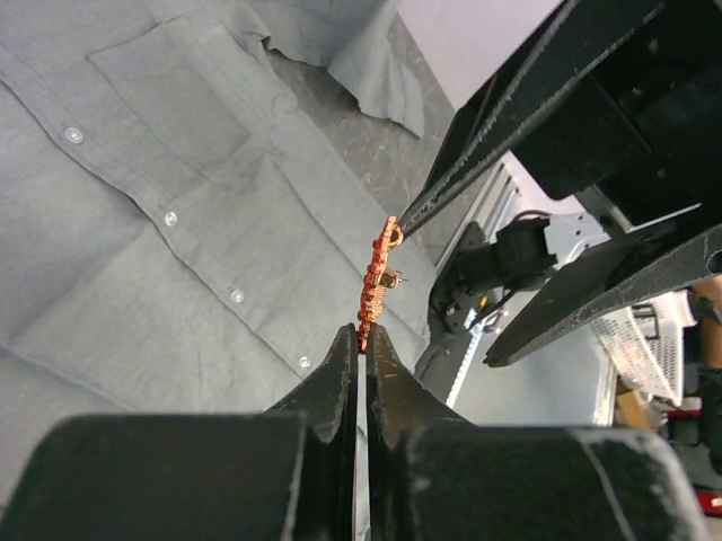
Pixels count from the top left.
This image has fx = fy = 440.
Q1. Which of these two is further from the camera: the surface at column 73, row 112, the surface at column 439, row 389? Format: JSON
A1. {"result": "surface at column 439, row 389"}

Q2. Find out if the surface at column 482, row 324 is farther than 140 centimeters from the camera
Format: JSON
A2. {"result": false}

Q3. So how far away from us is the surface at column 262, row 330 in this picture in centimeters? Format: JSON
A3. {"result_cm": 39.9}

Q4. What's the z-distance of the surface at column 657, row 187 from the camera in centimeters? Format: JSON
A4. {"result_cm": 17.3}

